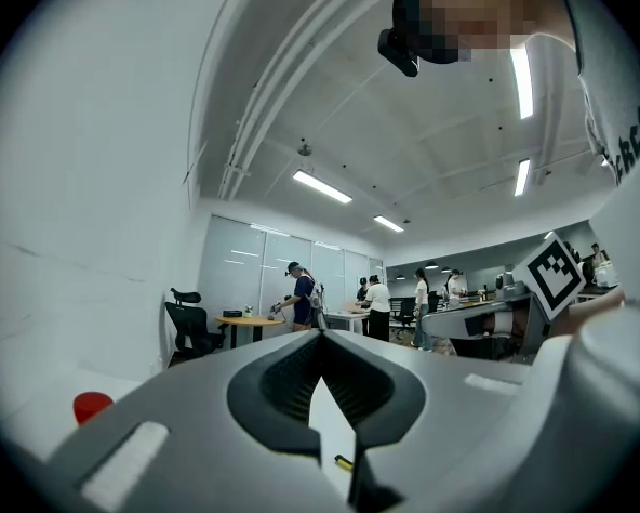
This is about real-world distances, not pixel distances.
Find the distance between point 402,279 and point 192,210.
614 cm
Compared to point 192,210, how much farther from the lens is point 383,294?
88 cm
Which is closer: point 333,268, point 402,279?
Point 333,268
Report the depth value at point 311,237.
364 cm
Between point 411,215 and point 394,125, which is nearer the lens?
Point 394,125
